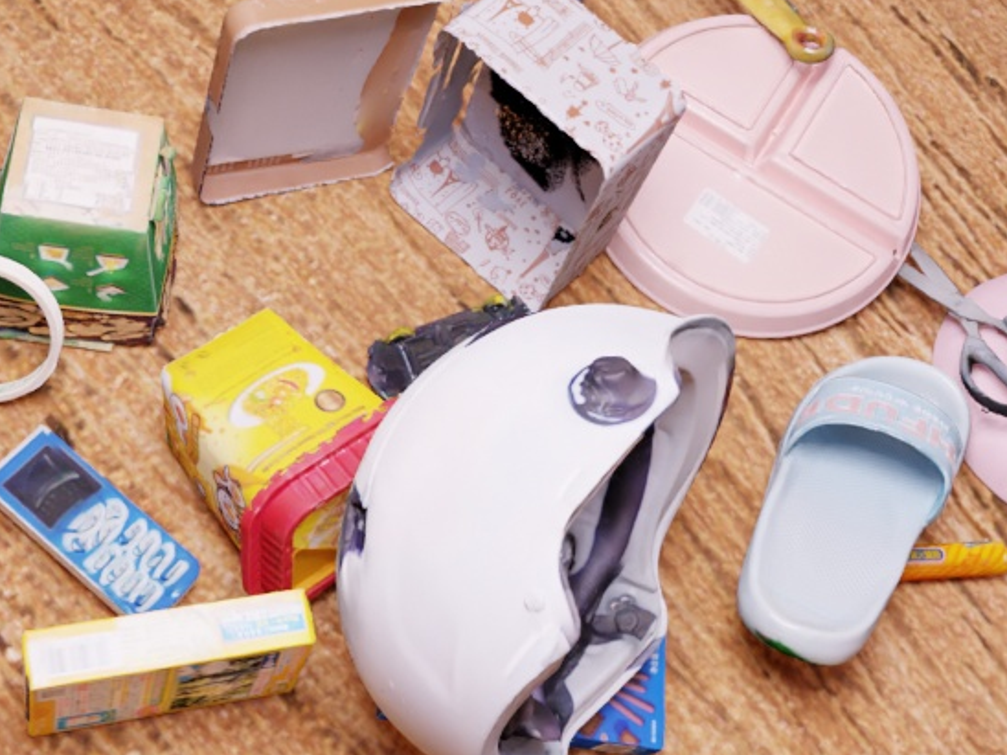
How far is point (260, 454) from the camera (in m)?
0.855
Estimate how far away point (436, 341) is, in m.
0.984
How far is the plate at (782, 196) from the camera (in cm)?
109.2
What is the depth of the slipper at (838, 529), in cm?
97.5
